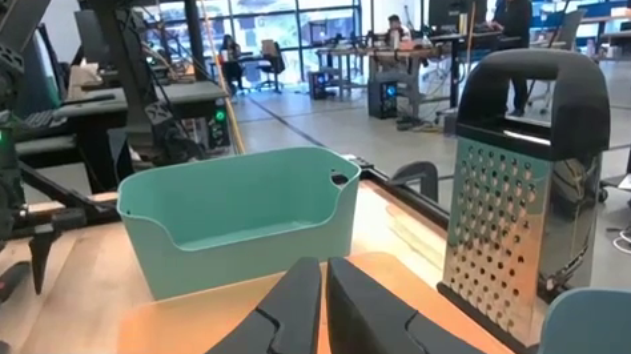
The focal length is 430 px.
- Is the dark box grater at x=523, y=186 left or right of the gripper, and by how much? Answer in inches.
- 6.9 in right.
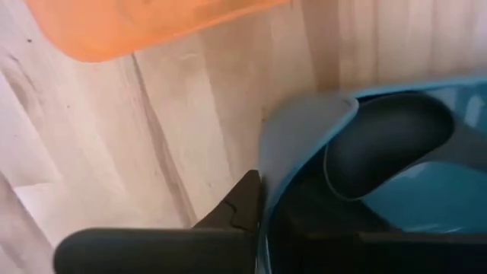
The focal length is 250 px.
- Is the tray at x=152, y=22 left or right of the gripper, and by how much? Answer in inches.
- 2.7 in left.
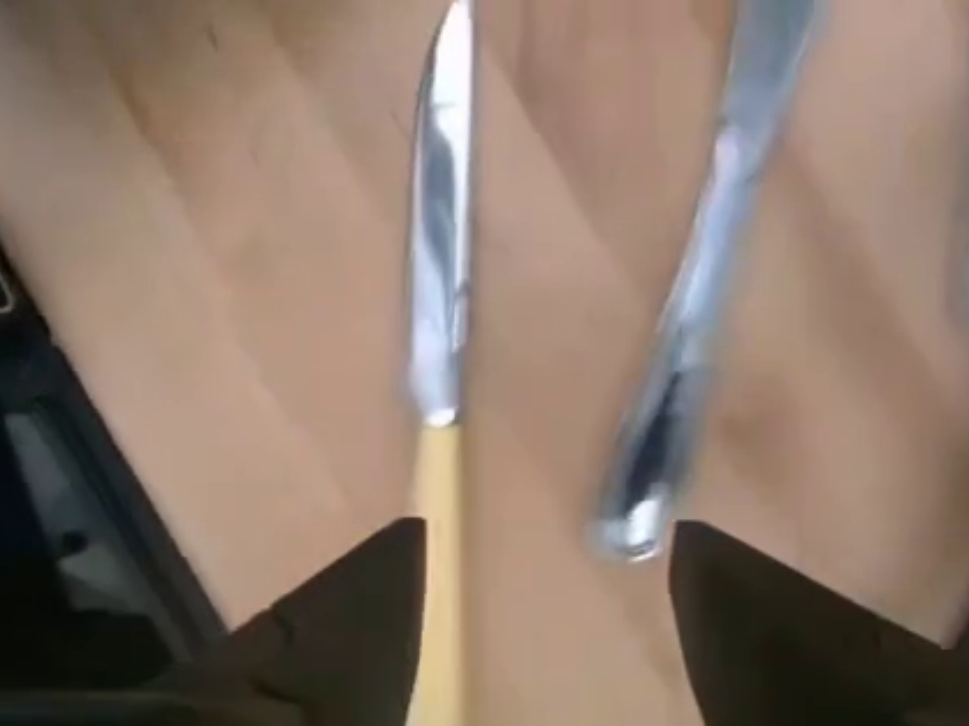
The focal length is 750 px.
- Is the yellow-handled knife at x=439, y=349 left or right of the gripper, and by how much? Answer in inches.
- 1.0 in left.
